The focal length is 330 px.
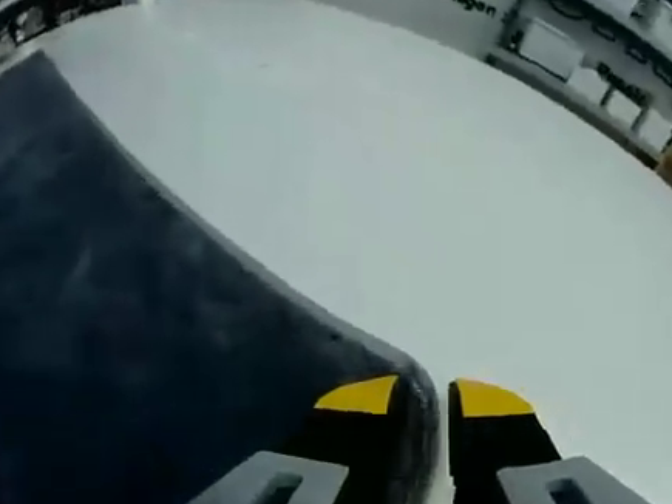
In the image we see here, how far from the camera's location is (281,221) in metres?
0.168

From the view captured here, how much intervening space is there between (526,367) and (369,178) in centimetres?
14.6

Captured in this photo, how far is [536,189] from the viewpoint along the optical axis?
25.3 cm

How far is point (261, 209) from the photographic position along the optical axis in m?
0.171

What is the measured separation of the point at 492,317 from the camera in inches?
5.90

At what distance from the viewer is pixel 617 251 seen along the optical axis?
0.220 m

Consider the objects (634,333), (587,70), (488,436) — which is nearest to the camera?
(488,436)

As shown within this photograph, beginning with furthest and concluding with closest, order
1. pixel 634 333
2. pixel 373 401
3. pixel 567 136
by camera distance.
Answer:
pixel 567 136 → pixel 634 333 → pixel 373 401

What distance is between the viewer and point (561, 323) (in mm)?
153

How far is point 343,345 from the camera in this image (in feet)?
0.414

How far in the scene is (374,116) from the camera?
27.3cm

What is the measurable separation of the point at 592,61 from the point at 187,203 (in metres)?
2.557

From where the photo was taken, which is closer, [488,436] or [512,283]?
[488,436]

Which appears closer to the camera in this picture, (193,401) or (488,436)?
(488,436)

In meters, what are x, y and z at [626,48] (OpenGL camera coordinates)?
(1.888, 1.411, -1.220)

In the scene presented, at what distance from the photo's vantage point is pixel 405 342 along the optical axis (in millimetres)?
134

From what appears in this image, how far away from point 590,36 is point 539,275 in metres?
2.435

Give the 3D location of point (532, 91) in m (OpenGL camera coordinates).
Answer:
(0.429, 0.368, -0.577)

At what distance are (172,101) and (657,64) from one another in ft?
8.891

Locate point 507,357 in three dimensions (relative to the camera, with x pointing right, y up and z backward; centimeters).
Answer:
(7.9, -5.3, -13.5)

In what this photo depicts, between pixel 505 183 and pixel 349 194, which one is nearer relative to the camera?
pixel 349 194

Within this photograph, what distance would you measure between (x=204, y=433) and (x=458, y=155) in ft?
0.873
